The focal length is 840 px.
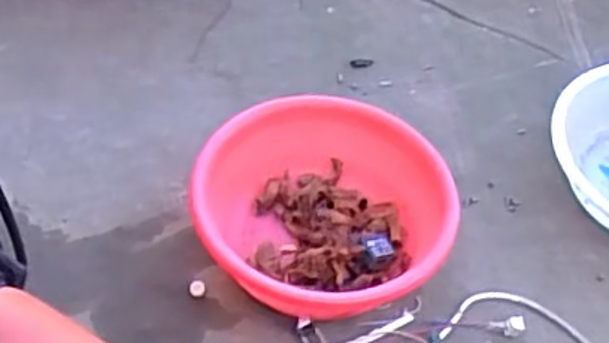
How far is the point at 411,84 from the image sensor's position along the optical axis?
1046 millimetres

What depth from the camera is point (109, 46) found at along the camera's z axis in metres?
1.128

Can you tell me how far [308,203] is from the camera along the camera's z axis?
0.901 meters

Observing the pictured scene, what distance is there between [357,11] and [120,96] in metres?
0.342

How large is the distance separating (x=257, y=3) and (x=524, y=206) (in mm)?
461

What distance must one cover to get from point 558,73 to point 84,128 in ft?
1.963

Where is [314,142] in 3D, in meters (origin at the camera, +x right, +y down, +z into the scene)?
(0.011, -0.033, 0.937)

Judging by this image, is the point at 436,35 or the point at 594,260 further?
the point at 436,35

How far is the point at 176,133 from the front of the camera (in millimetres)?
992

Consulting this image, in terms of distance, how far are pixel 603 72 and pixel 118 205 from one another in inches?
22.49

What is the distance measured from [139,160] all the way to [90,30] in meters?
0.269

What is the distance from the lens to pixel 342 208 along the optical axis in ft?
2.961

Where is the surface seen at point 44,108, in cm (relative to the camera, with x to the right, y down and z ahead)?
(-33.0, -8.1, 106.0)

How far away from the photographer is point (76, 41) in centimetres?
114.7

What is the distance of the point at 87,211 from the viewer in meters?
0.957

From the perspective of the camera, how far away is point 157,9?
116.5cm

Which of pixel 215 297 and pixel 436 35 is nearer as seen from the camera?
pixel 215 297

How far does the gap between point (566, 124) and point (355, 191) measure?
249mm

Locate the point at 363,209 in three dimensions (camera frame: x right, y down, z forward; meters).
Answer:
(0.064, 0.041, 0.911)

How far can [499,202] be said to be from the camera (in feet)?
3.074

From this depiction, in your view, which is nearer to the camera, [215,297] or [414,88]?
[215,297]
